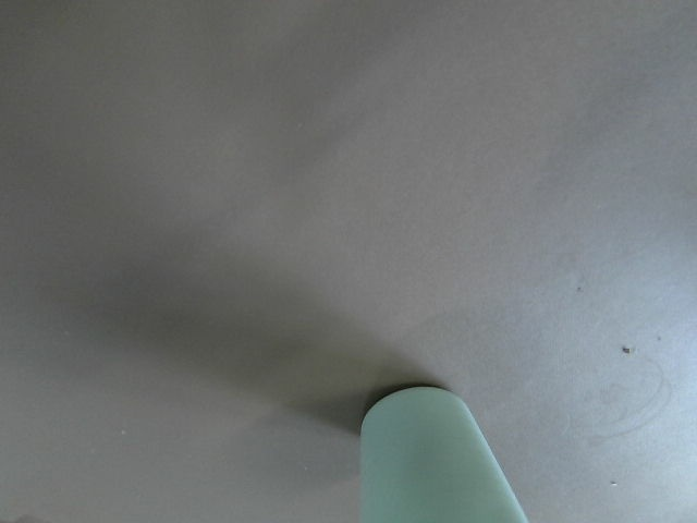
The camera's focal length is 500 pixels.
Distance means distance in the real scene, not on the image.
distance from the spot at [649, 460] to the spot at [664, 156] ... 22.3 cm.
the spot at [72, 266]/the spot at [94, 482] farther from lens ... The spot at [94, 482].
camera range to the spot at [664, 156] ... 19.0 cm.
